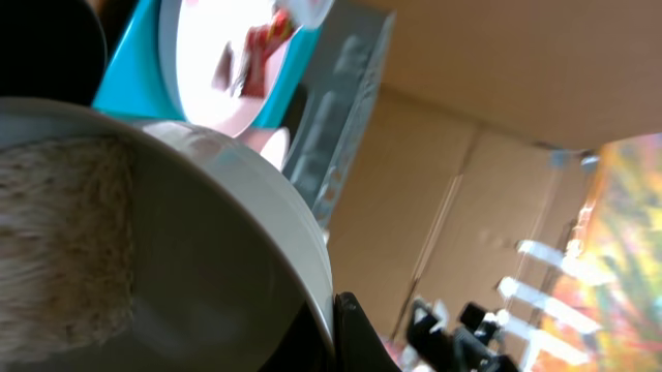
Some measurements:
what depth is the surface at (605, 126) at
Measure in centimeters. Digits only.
88.3
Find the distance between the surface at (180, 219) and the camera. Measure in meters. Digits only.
0.120
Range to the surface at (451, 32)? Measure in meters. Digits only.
0.718
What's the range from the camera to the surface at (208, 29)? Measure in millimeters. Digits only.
244
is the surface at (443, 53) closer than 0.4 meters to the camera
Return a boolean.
false
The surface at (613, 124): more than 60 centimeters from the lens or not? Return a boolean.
true
